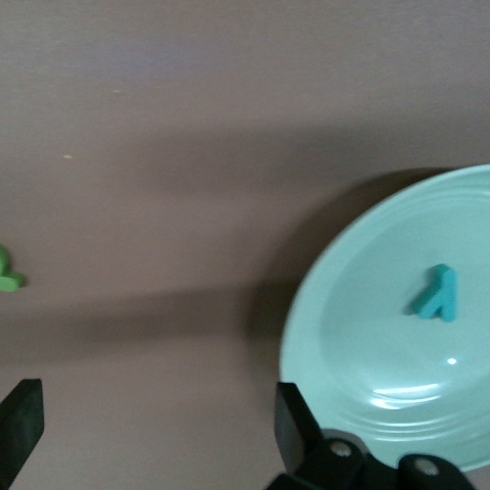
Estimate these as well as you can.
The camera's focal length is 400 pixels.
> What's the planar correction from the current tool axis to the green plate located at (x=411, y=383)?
15.5 cm right and 3.8 cm down
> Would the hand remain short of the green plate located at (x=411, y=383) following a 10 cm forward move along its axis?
no
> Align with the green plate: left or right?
right
